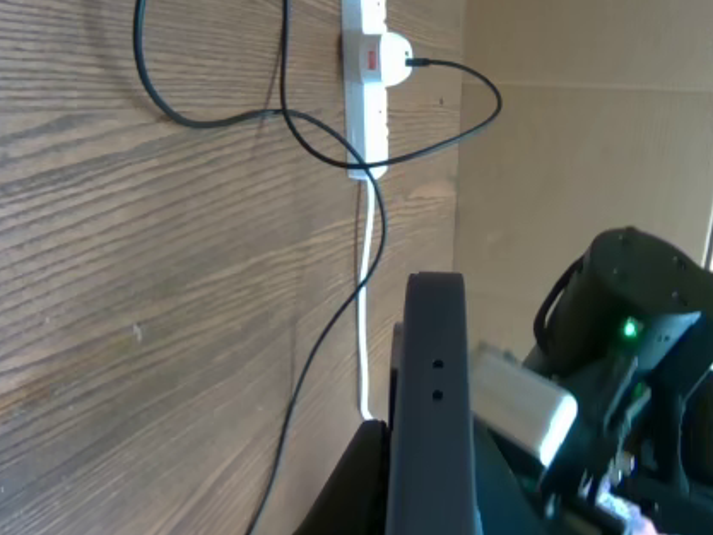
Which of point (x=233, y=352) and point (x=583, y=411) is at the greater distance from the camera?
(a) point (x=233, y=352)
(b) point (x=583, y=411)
a
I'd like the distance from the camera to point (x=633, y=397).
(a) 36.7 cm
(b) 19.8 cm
b
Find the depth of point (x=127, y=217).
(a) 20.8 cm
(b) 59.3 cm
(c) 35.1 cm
c
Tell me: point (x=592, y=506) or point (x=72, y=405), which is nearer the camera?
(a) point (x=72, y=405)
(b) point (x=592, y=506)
b
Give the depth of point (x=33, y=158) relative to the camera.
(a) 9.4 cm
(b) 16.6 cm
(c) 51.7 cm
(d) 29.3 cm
d
